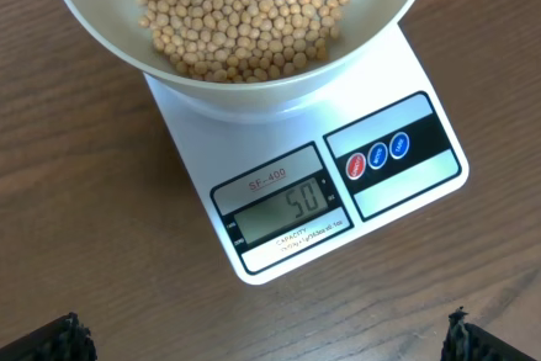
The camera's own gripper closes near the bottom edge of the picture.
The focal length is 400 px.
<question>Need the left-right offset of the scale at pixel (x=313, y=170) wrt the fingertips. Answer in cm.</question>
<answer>right by 2.6</answer>
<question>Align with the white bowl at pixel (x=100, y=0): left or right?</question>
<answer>left</answer>
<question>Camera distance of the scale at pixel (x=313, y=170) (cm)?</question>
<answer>23.3</answer>
